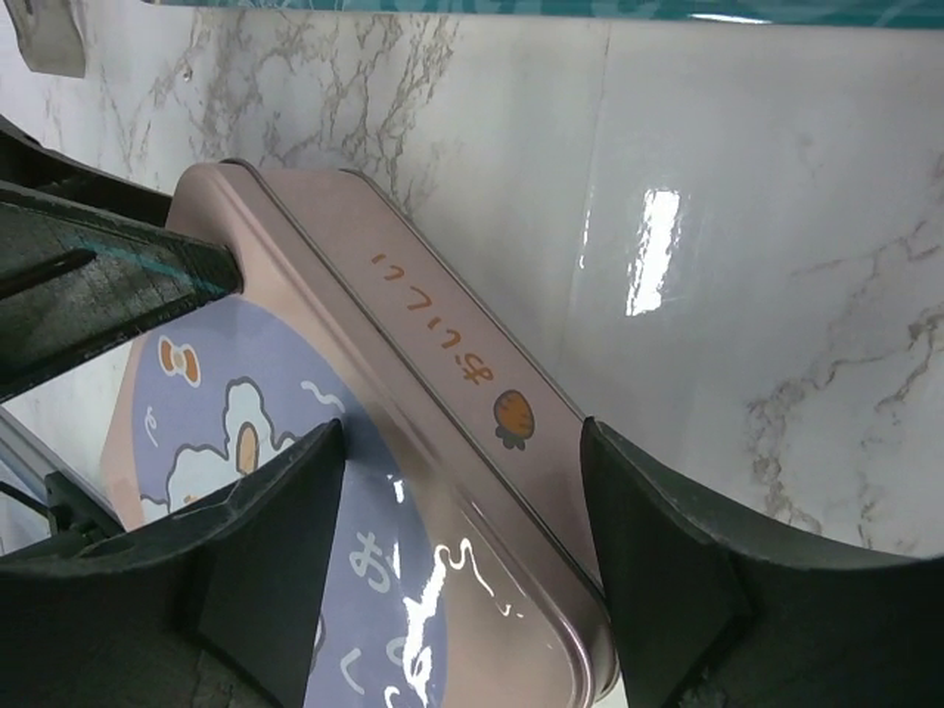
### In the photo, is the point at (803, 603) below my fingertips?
Yes.

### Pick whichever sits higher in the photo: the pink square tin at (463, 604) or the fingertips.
The fingertips are higher in the photo.

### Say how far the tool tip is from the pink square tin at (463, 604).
I estimate 40 millimeters.

